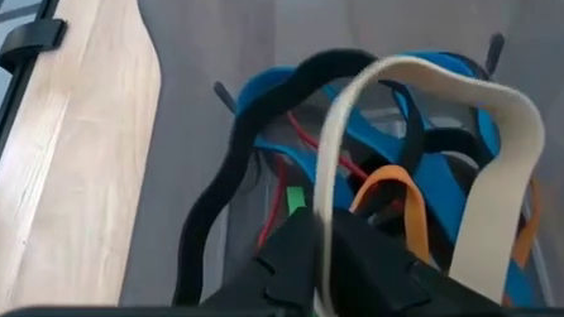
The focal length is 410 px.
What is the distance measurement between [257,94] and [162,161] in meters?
0.067

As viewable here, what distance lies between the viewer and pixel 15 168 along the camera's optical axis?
0.801ft

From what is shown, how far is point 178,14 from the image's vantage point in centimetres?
16.1

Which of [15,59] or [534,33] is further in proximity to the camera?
[15,59]

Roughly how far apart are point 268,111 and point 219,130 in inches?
1.50

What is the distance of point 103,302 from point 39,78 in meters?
0.177

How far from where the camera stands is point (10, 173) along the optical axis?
243mm

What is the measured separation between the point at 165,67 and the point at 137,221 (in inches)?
3.09

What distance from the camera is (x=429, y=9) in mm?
204

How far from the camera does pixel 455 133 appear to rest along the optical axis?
0.151 meters

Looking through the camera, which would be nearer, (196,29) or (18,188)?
(196,29)

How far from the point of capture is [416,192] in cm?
12.7

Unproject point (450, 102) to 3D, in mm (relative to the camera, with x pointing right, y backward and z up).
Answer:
(70, -168, 23)

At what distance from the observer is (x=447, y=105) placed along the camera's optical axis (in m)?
0.169

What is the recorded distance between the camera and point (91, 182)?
0.220 m

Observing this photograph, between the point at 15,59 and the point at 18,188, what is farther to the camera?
the point at 15,59

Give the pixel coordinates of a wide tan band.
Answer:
[505, 139]

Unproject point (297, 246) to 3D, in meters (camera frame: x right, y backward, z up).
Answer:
(0.003, -0.079, -0.017)
